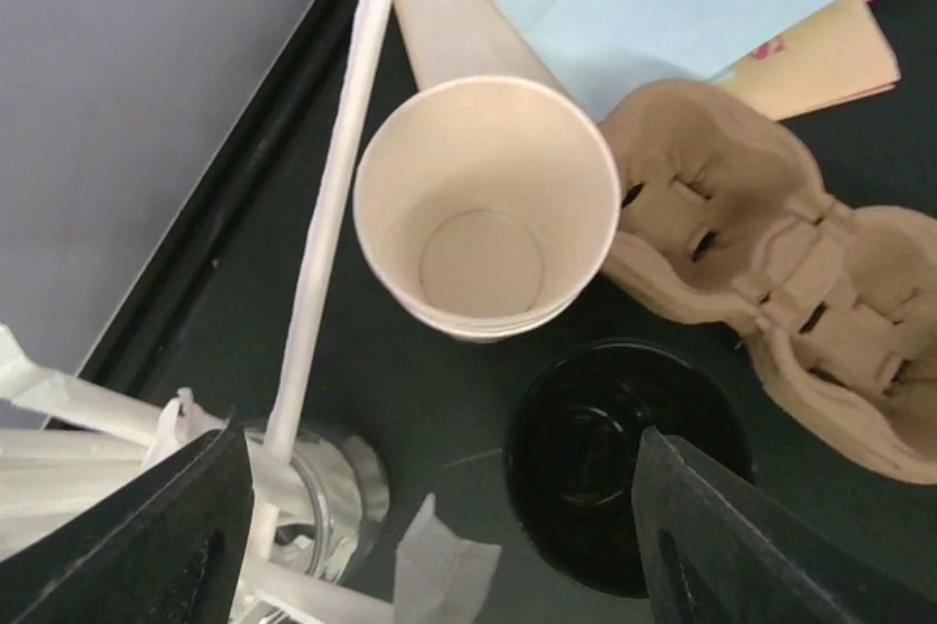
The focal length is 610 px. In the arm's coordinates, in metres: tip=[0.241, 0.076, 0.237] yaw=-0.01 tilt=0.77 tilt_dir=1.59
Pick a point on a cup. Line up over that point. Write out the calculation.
Cup: pixel (488, 194)
Where the gripper would land: (457, 459)
Gap right in the picture: about 0.015 m
Gap up in the picture: about 0.119 m
Picture right, in the arm's axes = (cos(yaw), sin(yaw)) = (cos(-0.01), sin(-0.01)) = (1.000, -0.010)
Picture up, in the arm's axes = (-sin(yaw), cos(yaw)) = (0.010, 1.000)
Move = gap right * picture right + gap up * picture up = 0.015 * (1.000, -0.010) + 0.119 * (0.010, 1.000) = (0.016, 0.119) m
New position = tip + move = (0.241, 0.076) + (0.016, 0.119) = (0.257, 0.195) m
Distance to move = sqrt(0.016^2 + 0.119^2) = 0.120 m
Lined up before the move (within 0.02 m)? 0.120 >= 0.02, so no
